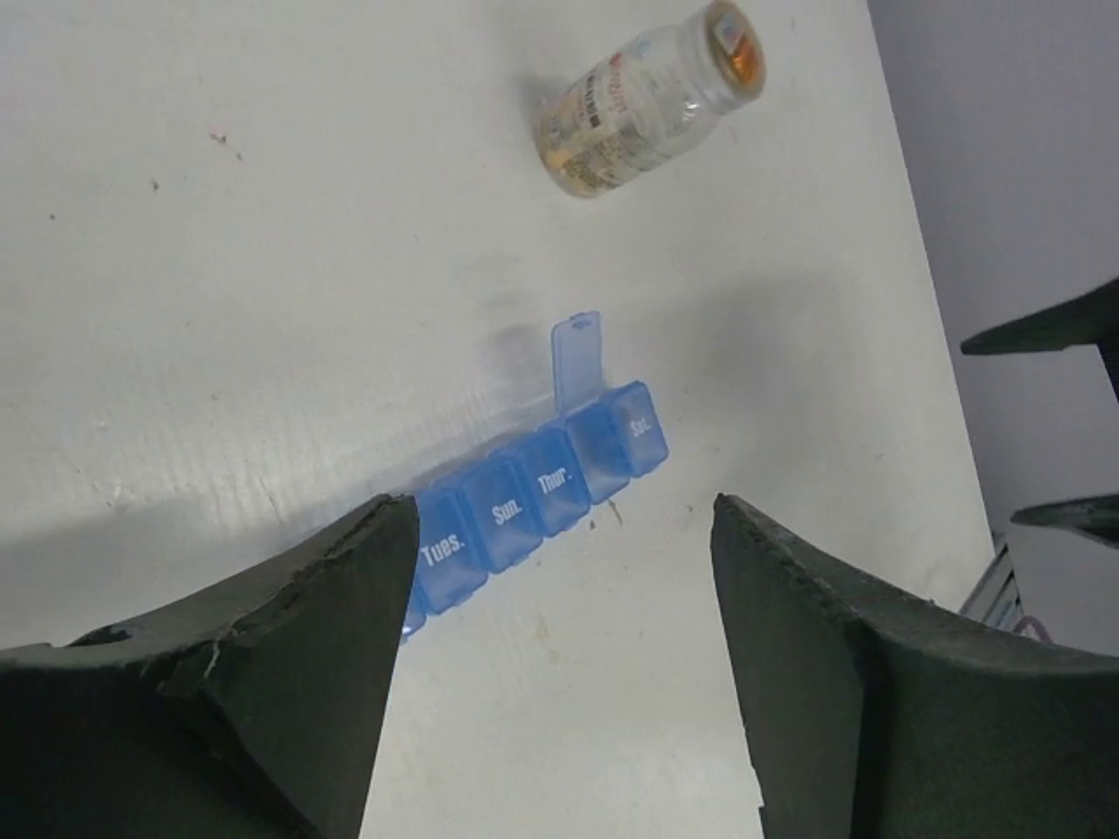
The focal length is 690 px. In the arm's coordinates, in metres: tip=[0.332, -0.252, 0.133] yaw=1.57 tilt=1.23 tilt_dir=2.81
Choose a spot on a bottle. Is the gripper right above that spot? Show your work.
Bottle: pixel (647, 105)
Spot straight below the gripper: (336, 533)
Offset right in the picture: about 0.086 m
Offset up in the picture: about 0.173 m
Picture right, in the arm's axes = (cos(yaw), sin(yaw)) = (cos(1.57), sin(1.57)) = (0.001, 1.000)
Picture up, in the arm's axes = (-sin(yaw), cos(yaw)) = (-1.000, 0.001)
Move = offset right * picture right + offset up * picture up = 0.086 * (0.001, 1.000) + 0.173 * (-1.000, 0.001) = (-0.173, 0.086) m
Goal = tip + move = (0.332, -0.252) + (-0.173, 0.086) = (0.159, -0.166) m
Distance to move = sqrt((-0.173)^2 + 0.086^2) = 0.193 m
Lined up (within 0.02 m)? 0.193 >= 0.02, so no
